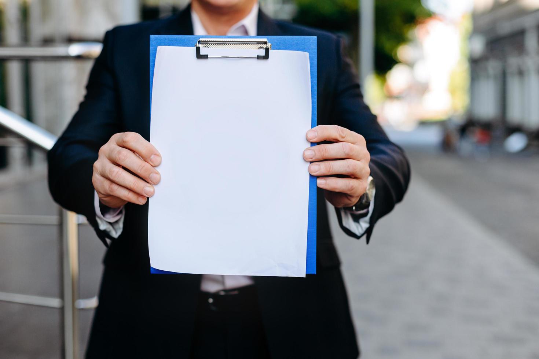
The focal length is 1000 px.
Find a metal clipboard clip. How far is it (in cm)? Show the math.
Pixel: (234, 45)
Endpoints: (194, 45), (270, 48)
Span in pixels = sqrt((270 - 194)**2 + (48 - 45)**2) = 76 px
Actual span ~ 9.8 cm
Depth = focal length * actual span / span in pixels = 1000 * 9.8 / 76 = 128.9 cm
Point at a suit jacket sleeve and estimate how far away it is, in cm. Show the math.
Pixel: (86, 141)
Endpoints: (68, 208), (110, 31)
Span in pixels = sqrt((110 - 68)**2 + (208 - 31)**2) = 182 px
Actual span ~ 27.6 cm
Depth = focal length * actual span / span in pixels = 1000 * 27.6 / 182 = 151.6 cm
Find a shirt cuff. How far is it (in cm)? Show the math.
Pixel: (109, 218)
Endpoints: (94, 191), (121, 233)
Span in pixels = sqrt((121 - 94)**2 + (233 - 191)**2) = 50 px
Actual span ~ 7.2 cm
Depth = focal length * actual span / span in pixels = 1000 * 7.2 / 50 = 144.0 cm
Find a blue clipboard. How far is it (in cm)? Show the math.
Pixel: (276, 44)
Endpoints: (221, 36), (315, 272)
Span in pixels = sqrt((315 - 221)**2 + (272 - 36)**2) = 254 px
Actual span ~ 33.0 cm
Depth = focal length * actual span / span in pixels = 1000 * 33.0 / 254 = 129.9 cm
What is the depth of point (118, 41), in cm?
156.3
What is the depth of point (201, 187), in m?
1.306
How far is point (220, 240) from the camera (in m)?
1.306
